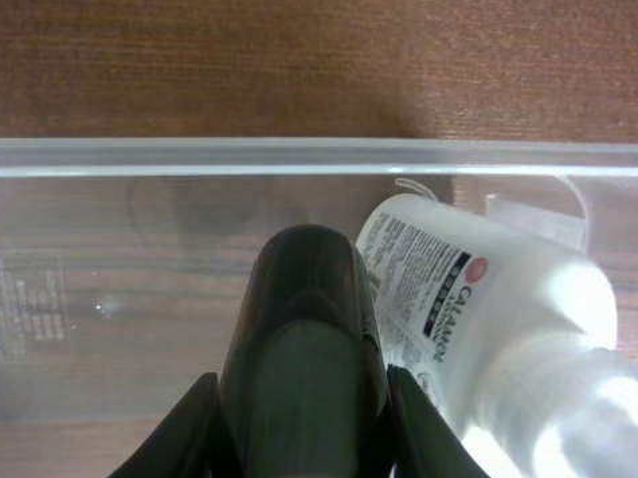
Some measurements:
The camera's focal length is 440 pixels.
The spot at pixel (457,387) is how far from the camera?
10 cm

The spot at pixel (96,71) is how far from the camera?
15 cm

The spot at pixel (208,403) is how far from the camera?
8 cm

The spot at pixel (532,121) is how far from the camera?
19 cm

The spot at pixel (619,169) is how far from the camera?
20 cm

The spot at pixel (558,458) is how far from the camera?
8 cm

